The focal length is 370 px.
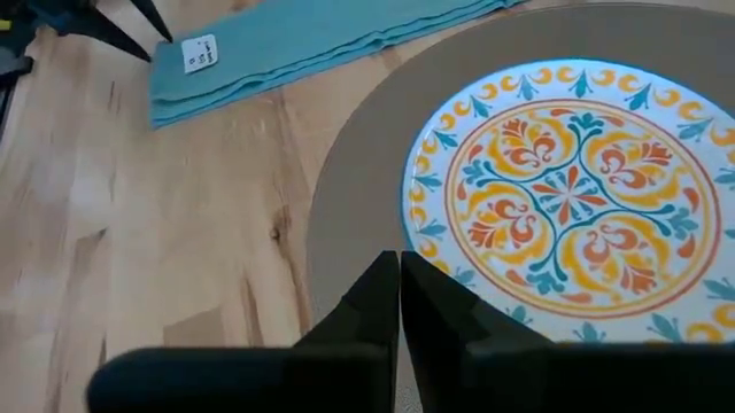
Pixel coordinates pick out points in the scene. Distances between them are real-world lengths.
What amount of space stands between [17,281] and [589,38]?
497 millimetres

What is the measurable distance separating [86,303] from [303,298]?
17.3 centimetres

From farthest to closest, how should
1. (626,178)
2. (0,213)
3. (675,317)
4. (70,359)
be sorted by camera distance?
(0,213) > (70,359) > (626,178) > (675,317)

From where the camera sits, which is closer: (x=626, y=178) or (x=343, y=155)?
(x=626, y=178)

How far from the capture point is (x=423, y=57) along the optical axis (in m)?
0.316

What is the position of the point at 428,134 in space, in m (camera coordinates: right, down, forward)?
(0.043, -0.050, 0.259)

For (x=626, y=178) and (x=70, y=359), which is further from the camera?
(x=70, y=359)

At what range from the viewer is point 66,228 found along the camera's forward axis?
31.6 centimetres

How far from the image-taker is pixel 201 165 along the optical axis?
0.315 meters

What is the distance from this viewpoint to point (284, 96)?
1.091 feet

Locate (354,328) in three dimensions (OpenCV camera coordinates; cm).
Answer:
(-0.2, 2.0, 6.2)

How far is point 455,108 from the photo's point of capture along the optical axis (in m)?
0.265

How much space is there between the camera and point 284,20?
1.260 feet

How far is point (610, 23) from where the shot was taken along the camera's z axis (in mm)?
292

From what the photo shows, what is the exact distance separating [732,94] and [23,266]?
1.784ft

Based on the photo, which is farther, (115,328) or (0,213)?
(0,213)

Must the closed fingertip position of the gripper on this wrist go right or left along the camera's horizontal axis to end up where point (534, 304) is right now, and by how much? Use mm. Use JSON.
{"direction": "right", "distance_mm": 81}

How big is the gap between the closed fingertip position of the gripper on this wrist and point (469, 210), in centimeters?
13.8

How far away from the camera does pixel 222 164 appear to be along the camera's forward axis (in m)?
0.311

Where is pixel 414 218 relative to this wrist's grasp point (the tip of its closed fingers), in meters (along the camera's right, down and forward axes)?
(0.019, -0.011, 0.125)

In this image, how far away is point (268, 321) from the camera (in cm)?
23.9

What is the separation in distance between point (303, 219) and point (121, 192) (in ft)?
0.584

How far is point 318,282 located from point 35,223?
0.279 meters

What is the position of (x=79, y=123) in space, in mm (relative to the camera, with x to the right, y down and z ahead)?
(-296, -86, 379)

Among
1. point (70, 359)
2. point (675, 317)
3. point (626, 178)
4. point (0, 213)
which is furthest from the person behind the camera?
point (0, 213)

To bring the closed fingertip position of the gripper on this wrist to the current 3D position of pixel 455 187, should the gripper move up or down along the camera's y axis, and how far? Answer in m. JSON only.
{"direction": "up", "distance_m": 0.031}
